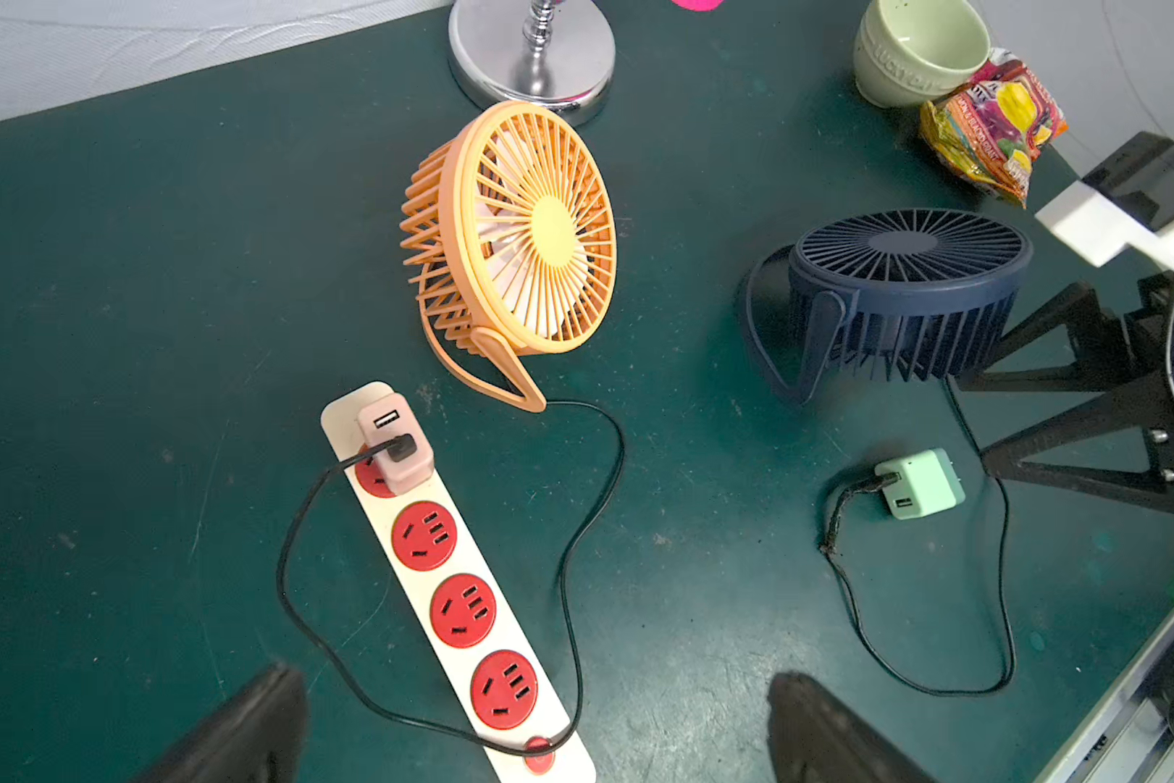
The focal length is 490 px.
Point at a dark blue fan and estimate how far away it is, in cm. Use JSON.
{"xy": [904, 282], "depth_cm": 28.8}
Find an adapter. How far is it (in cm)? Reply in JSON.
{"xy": [928, 490], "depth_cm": 34.1}
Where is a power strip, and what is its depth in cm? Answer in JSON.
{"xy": [489, 659], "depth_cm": 26.0}
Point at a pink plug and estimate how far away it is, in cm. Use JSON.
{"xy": [387, 421], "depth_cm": 24.3}
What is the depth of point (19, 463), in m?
0.27
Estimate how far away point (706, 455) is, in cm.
35.0
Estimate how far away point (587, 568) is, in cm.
31.4
